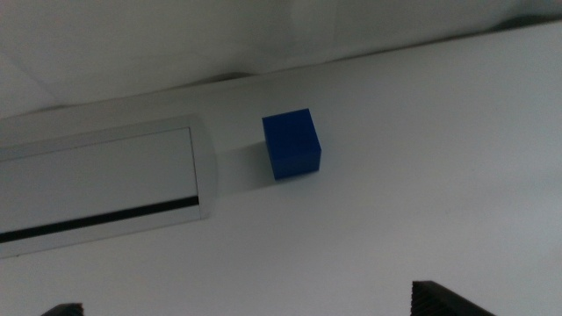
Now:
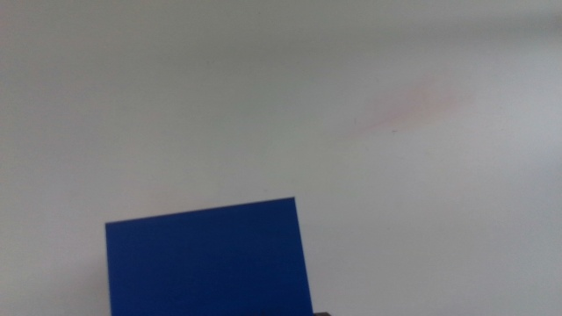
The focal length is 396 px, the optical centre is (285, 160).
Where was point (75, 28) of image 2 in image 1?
[361, 209]
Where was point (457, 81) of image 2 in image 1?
out of view
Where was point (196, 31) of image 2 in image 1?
[444, 207]
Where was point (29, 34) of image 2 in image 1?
[332, 214]
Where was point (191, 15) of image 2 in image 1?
[439, 197]
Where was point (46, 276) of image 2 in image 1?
out of view
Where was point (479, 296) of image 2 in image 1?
out of view
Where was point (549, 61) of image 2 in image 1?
out of view
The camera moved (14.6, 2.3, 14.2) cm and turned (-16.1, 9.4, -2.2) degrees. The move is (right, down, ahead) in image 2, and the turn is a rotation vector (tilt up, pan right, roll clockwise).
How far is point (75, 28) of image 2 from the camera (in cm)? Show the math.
Match in image 1: (361, 209)
Lens distortion: small
Corrected for the turn = (361, 209) rotated by (16.1, -9.4, 2.2) degrees = (295, 98)
Parallax in x = 295 - 75 = 220 px
Pixels from centre = 295 - 285 = 10 px
Depth = (focal length × move right - pixels from centre × move ahead) / parallax = (396 × 14.6 - 10 × 14.2) / 220 = (5781.6 - 142) / 220 = 5639.6 / 220 = 25.6 cm
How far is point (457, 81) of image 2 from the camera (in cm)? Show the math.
Match in image 1: out of view, so can't triangulate
Estimated depth ≈ 26.2 cm
